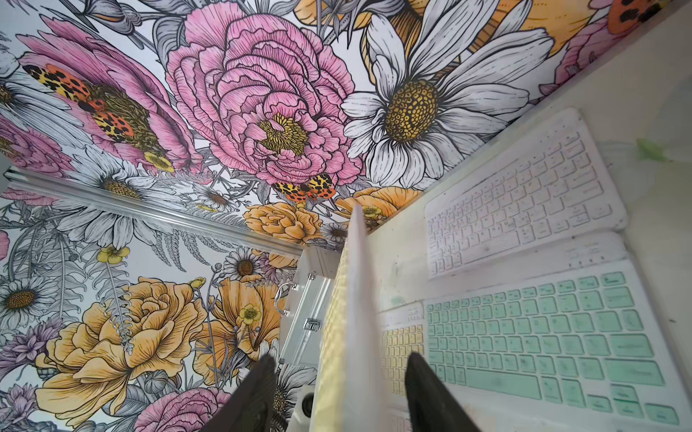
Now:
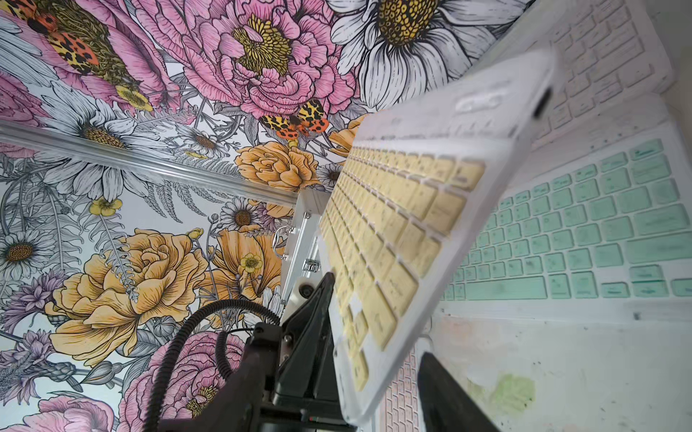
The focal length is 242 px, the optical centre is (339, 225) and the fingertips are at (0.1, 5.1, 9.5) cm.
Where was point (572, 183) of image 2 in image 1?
[556, 293]
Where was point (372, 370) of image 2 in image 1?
out of view
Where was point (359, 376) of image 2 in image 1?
out of view
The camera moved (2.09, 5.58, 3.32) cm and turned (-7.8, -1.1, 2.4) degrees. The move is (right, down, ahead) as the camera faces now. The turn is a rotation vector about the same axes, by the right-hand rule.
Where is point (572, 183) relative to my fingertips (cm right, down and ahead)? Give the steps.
In image 1: (556, 293)
Lens distortion: small, but non-square pixels can throw off triangulation
Depth by eye ≈ 21.5 cm
Right of the camera ≈ 20.7 cm
Down from the camera ≈ -3.5 cm
Offset = (right, down, depth) − fingertips = (20.7, -3.5, 21.5) − (0.1, 5.1, 9.5) = (20.6, -8.6, 12.0) cm
If I closed now, would that point be between the fingertips? no
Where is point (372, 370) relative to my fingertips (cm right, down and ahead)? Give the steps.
In image 1: out of view, so can't triangulate
Depth by eye ≈ 9.2 cm
Right of the camera ≈ 1.2 cm
Down from the camera ≈ 5.1 cm
Offset = (right, down, depth) − fingertips = (1.2, 5.1, 9.2) − (0.1, 5.1, 9.5) = (1.1, 0.0, -0.3) cm
If I closed now, would that point be between the fingertips? yes
